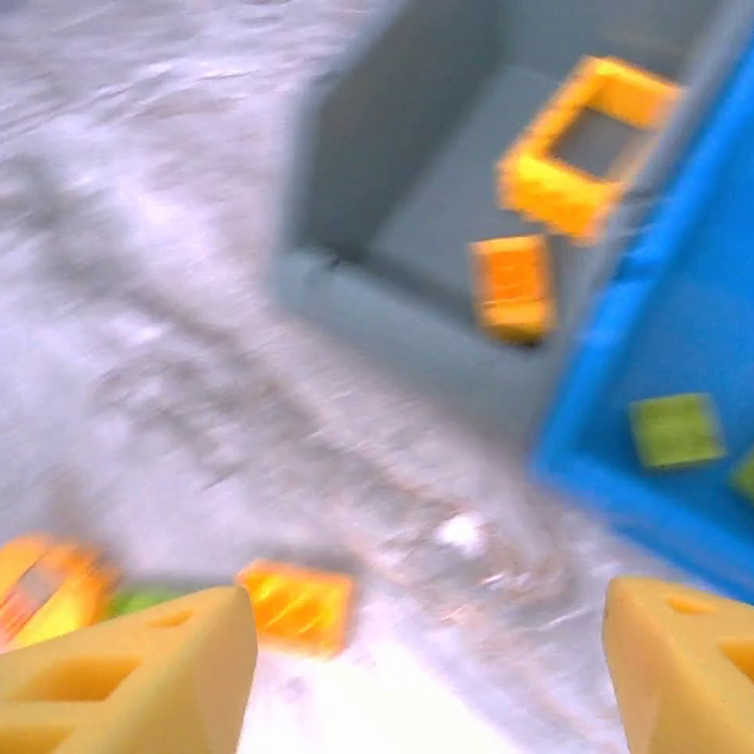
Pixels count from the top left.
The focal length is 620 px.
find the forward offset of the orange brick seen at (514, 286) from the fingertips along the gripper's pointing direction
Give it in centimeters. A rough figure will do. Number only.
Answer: 23
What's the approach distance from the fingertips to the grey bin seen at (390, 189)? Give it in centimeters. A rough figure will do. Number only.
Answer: 30
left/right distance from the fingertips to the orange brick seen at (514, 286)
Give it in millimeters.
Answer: right: 47
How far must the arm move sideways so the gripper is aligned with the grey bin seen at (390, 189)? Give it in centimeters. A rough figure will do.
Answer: left: 2
